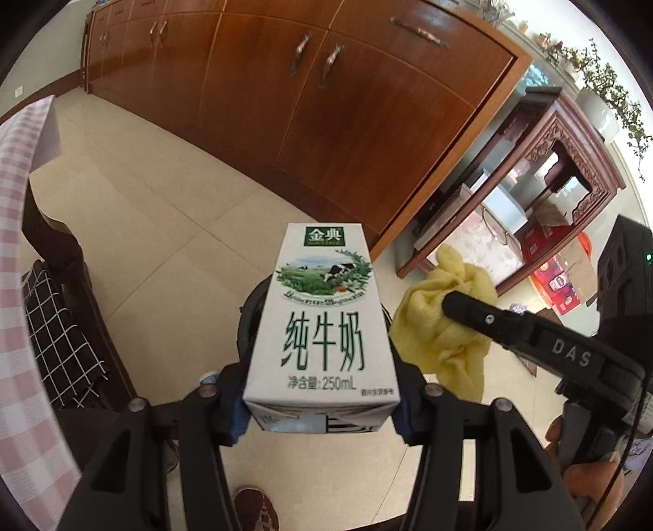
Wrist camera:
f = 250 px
Operator: Check whether the width of the white box at <323, 366> is under 3.8cm. Answer yes or no.
Robot: no
Operator: The white box at <323, 366> is how far from the camera?
Robot: 8.4cm
